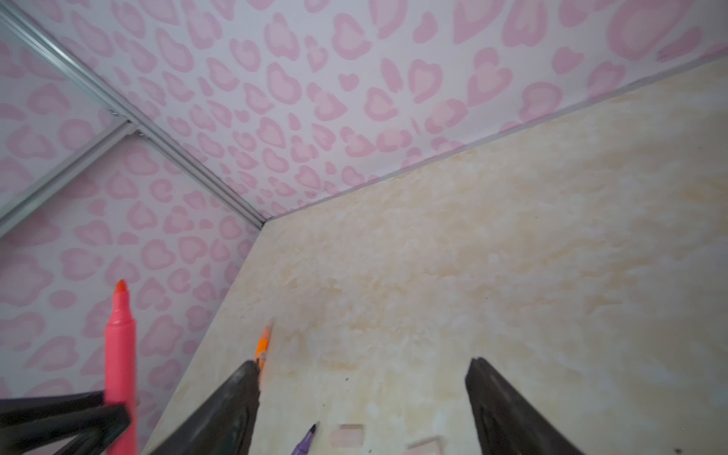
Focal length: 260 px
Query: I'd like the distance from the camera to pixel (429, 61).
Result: Approximately 15.8 inches.
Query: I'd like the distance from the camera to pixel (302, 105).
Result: Approximately 20.2 inches.
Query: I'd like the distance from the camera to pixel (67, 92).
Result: Approximately 21.9 inches.
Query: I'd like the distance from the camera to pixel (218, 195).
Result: Approximately 30.1 inches.
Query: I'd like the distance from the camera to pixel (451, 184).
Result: Approximately 16.6 inches.
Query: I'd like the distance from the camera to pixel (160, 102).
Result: Approximately 23.4 inches.
